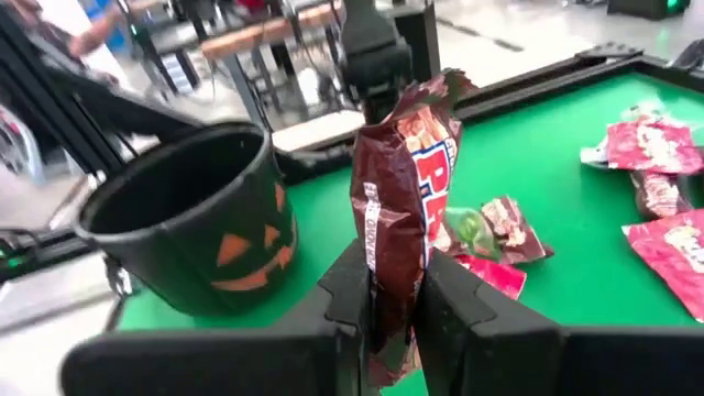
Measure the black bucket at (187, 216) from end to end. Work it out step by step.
True size ≈ 16.1 cm
Edge pixels: (149, 286), (265, 133)
Size in pixels = √((265 - 149)² + (286 - 133)²) = 192 px
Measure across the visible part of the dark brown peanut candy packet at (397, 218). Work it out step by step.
True size ≈ 2.0 cm
Edge pixels: (353, 208), (438, 228)
Size in pixels = √((438 - 353)² + (228 - 208)²) = 87 px
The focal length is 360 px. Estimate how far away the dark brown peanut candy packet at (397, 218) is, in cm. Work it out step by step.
Distance = focal length × true size / size in pixels = 360 × 2.0 / 87 = 8.3 cm
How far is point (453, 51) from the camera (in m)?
3.119
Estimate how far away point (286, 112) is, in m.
2.440
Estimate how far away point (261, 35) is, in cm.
161.1
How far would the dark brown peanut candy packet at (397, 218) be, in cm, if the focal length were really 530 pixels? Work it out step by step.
Distance = focal length × true size / size in pixels = 530 × 2.0 / 87 = 12.2 cm
